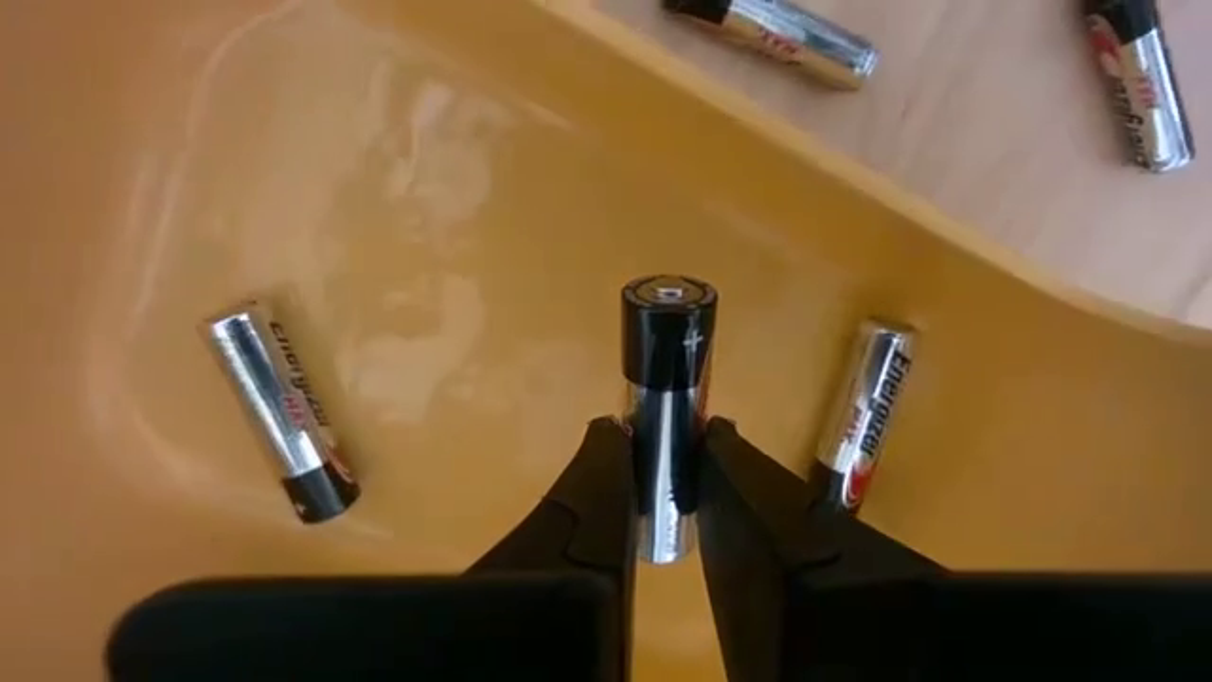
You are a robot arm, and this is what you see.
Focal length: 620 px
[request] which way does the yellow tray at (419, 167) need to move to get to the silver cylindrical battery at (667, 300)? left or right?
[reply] right
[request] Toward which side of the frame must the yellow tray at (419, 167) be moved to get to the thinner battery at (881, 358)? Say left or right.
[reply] right
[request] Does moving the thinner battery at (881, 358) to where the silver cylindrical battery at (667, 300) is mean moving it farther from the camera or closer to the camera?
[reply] closer
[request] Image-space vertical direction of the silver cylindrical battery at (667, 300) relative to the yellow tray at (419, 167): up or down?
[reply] down
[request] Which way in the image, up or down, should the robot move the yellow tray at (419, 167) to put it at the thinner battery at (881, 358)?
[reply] down
